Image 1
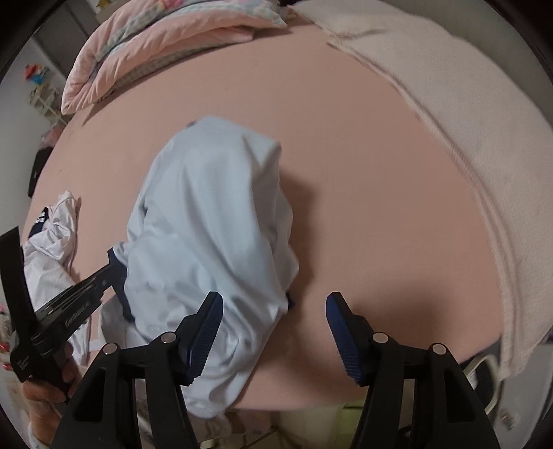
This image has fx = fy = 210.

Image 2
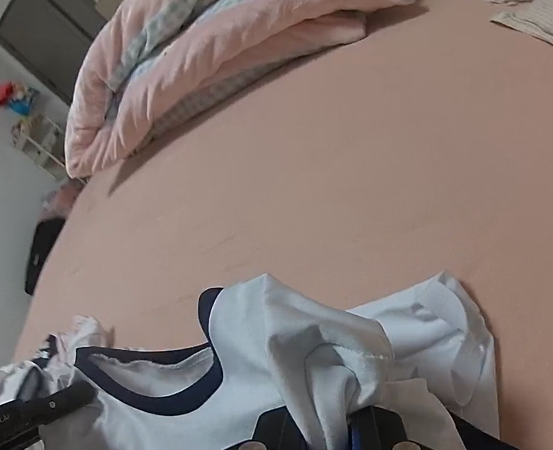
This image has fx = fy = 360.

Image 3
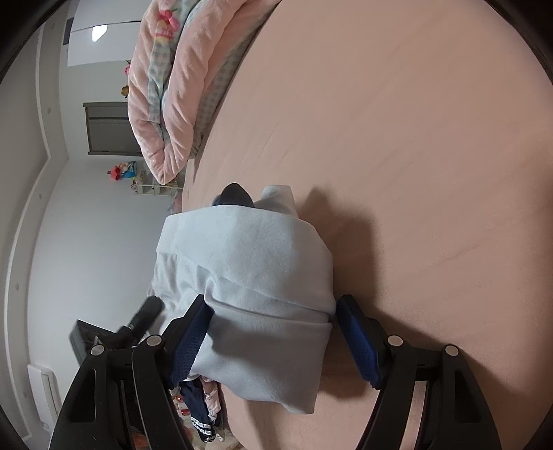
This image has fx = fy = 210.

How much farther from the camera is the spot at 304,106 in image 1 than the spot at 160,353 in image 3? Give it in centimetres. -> 20.2
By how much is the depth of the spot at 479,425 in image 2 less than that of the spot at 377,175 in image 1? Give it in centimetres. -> 7.0
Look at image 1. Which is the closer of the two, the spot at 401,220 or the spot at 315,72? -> spot at 401,220
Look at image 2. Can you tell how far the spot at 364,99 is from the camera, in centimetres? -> 42.7
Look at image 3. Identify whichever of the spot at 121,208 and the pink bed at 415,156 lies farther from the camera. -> spot at 121,208
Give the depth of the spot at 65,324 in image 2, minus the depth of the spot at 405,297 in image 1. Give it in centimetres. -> 51.4
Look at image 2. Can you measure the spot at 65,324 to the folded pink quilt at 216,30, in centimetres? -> 65.9
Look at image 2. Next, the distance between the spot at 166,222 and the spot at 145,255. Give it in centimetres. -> 6.3
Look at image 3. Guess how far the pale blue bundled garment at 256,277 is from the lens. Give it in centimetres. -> 10.4
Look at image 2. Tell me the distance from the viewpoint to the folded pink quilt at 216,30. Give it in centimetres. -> 59.3
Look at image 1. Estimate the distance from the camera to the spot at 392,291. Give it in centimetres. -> 17.6
